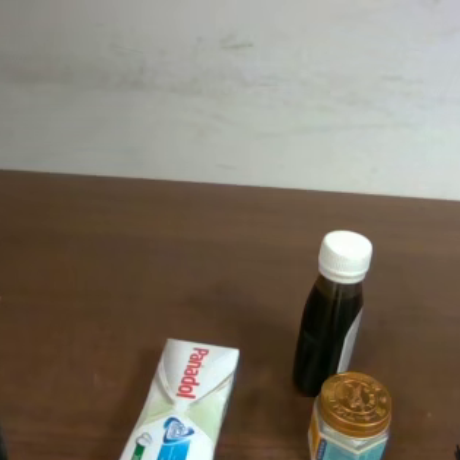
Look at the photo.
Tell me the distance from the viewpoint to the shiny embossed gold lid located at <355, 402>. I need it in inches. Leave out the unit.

10.4

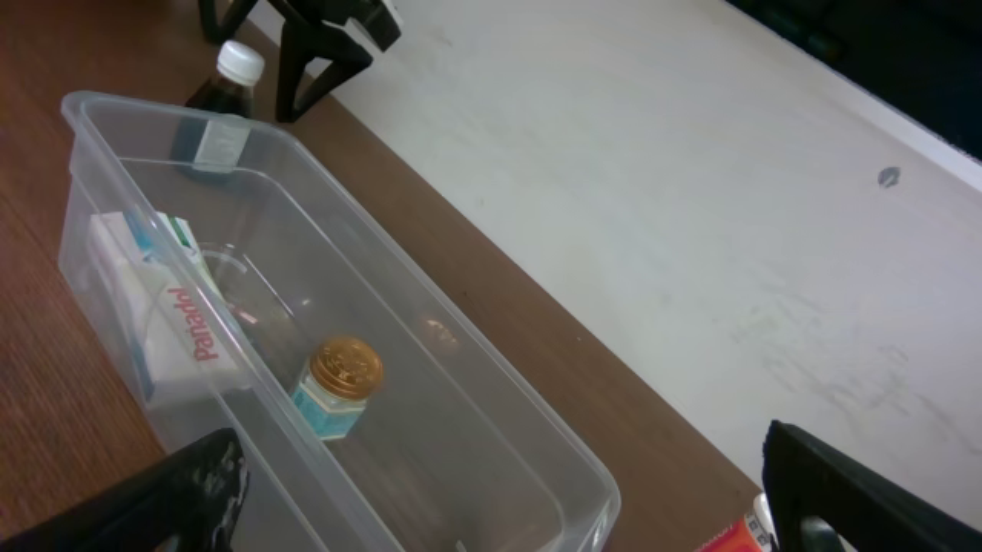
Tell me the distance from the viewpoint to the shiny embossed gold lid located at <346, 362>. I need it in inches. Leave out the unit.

10.9

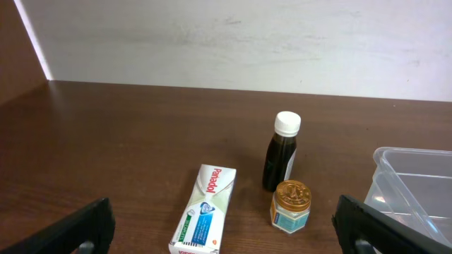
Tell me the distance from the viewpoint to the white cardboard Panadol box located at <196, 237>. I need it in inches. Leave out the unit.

9.2

